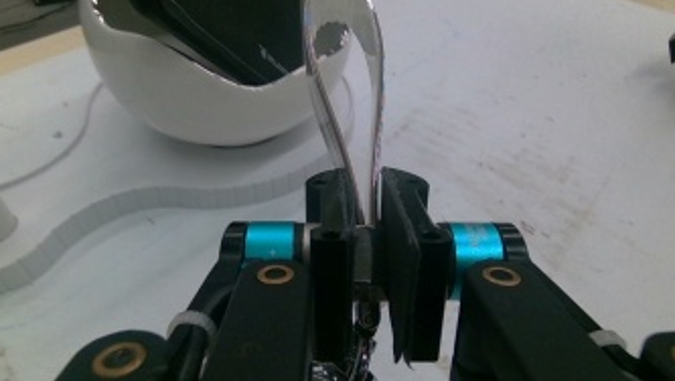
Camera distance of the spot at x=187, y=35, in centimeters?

~17.3cm

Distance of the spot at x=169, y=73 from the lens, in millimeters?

~186mm

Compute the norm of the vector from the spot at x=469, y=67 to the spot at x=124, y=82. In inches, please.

~10.2in

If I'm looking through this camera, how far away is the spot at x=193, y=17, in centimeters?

~17.0cm

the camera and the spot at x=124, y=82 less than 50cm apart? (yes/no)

Yes

